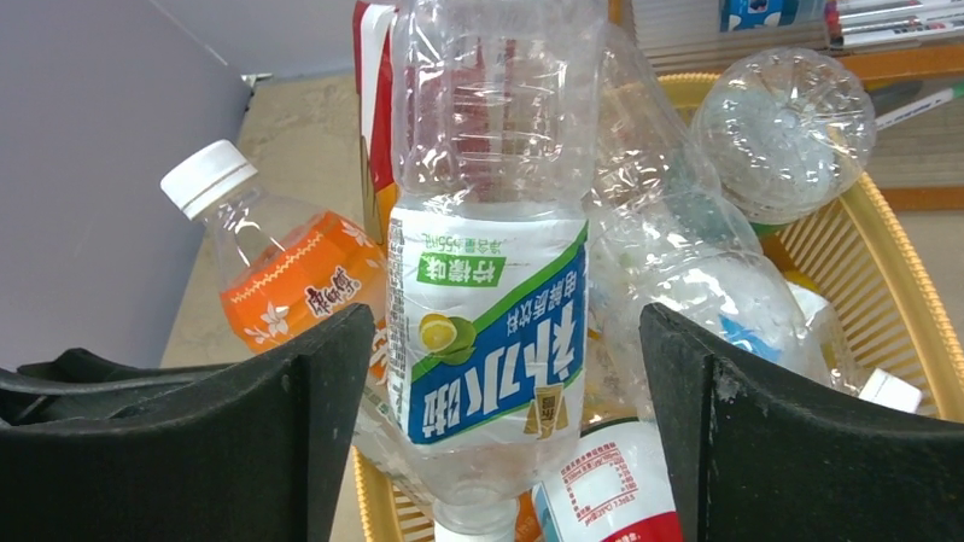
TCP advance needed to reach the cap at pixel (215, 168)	6 cm.
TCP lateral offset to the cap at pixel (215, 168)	11 cm to the left.
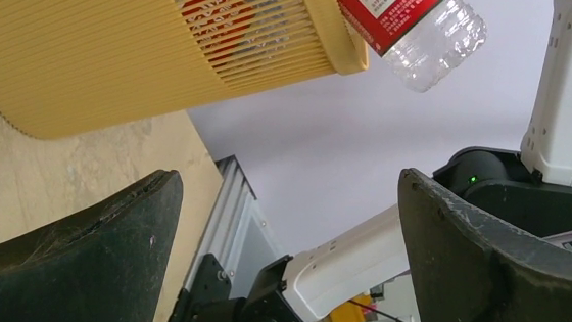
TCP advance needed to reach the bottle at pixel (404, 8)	14 cm.
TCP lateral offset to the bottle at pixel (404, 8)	6 cm to the right.
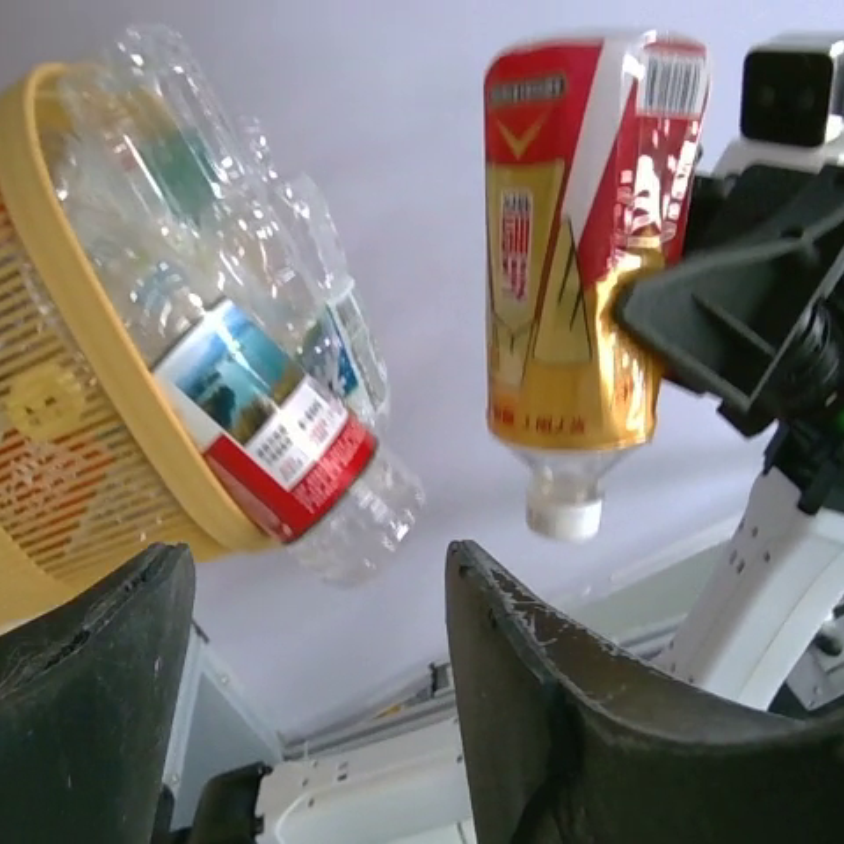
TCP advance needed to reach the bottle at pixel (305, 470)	11 cm.
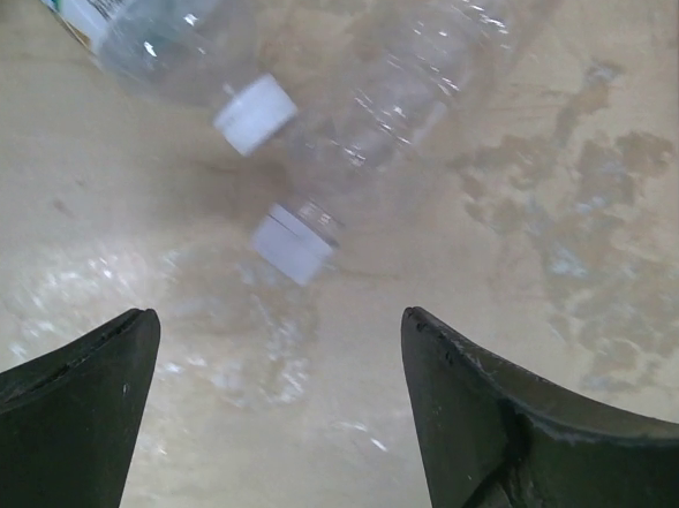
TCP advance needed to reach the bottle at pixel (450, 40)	15 cm.
